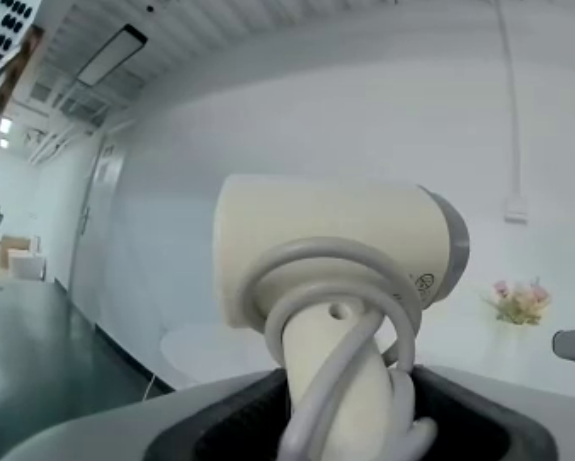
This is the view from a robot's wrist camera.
Find the distance between the hair dryer seen at column 339, row 250 and the camera. Report lengths in centimeters. Answer in a sentence. Answer: Looking through the camera, the hair dryer seen at column 339, row 250 is about 9 centimetres away.
I need to know which is nearer the camera, the surface at column 507, row 371 or the surface at column 135, row 174. Answer in a sentence. Answer: Between the surface at column 135, row 174 and the surface at column 507, row 371, the nearer to the camera turns out to be the surface at column 507, row 371.
the depth at the surface at column 201, row 269 in centimeters? Answer in a sentence. Answer: The camera sees the surface at column 201, row 269 at a depth of 142 centimetres.
Which object, the surface at column 298, row 213 or the surface at column 342, row 169, has more distance to the camera? Answer in a sentence. Answer: Seen from the camera, of the surface at column 298, row 213 and the surface at column 342, row 169 the further one is the surface at column 342, row 169.
For this image, determine the depth of the surface at column 550, row 329. Report lengths in centimeters. Answer in a sentence. Answer: Seen from the camera, the surface at column 550, row 329 lies at a depth of 54 centimetres.
camera to the surface at column 334, row 206 distance pls
Report lengths in centimeters. Answer in a sentence. Answer: In camera coordinates, the surface at column 334, row 206 has a depth of 10 centimetres.
